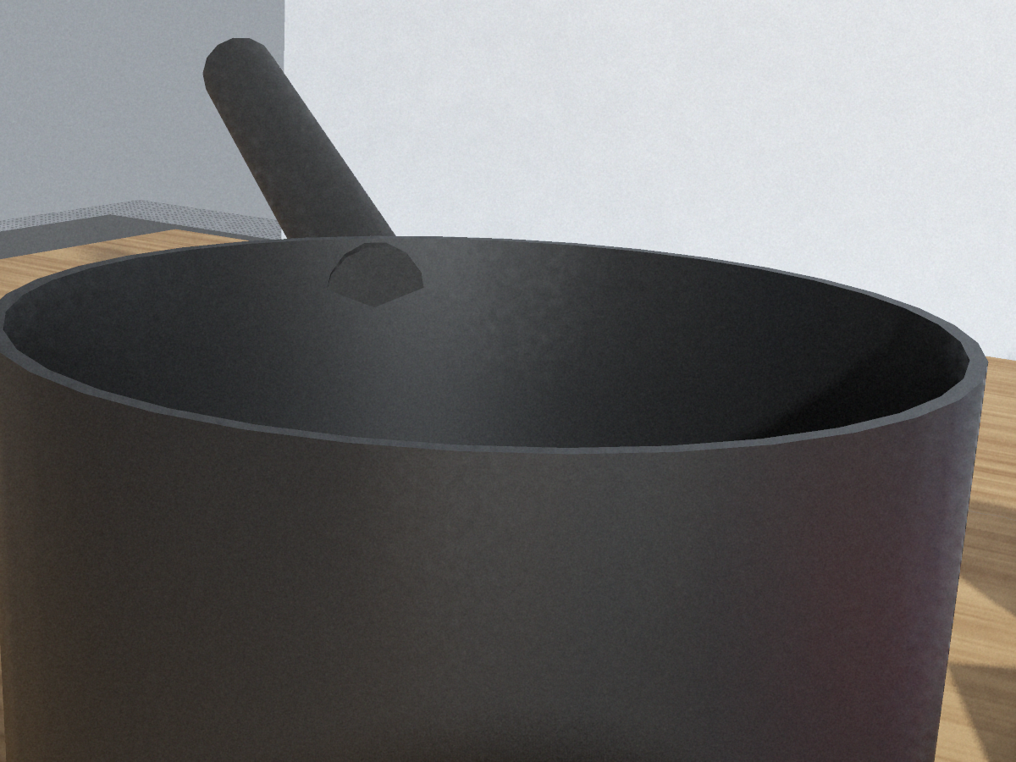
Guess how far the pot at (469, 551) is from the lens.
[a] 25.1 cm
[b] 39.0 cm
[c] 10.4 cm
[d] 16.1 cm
a
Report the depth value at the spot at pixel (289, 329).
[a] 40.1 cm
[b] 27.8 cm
a
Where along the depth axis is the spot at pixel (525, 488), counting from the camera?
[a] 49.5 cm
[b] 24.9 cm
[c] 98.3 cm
b
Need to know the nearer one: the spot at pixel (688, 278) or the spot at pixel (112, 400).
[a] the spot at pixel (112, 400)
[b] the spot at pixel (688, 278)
a
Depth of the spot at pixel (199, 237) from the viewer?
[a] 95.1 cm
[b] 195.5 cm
a
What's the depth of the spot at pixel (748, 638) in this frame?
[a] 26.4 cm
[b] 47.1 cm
a
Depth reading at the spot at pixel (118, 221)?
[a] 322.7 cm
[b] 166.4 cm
a
